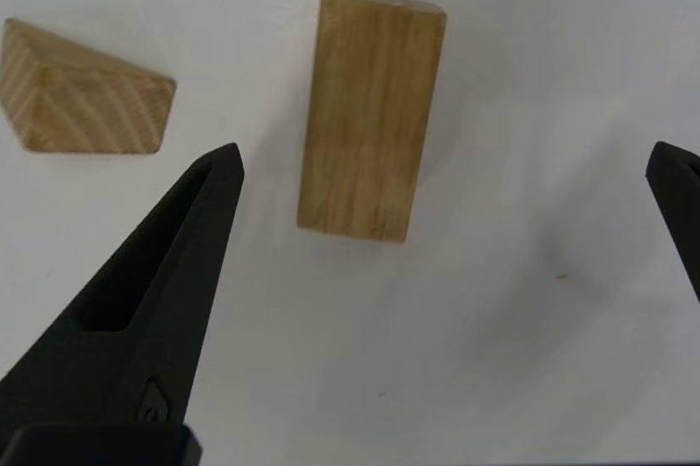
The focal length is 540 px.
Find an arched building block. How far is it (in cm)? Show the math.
Location: (372, 115)
Edge pixels: (309, 107), (427, 125)
Apparent size = √((427 - 309)² + (125 - 107)²) = 119 px
True size ≈ 2.9 cm
Distance from the camera = focal length × true size / apparent size = 540 × 2.9 / 119 = 13.2 cm
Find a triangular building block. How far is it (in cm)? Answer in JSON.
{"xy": [79, 89], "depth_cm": 13.8}
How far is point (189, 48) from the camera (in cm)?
15.2
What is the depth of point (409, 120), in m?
0.13
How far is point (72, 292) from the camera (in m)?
0.18
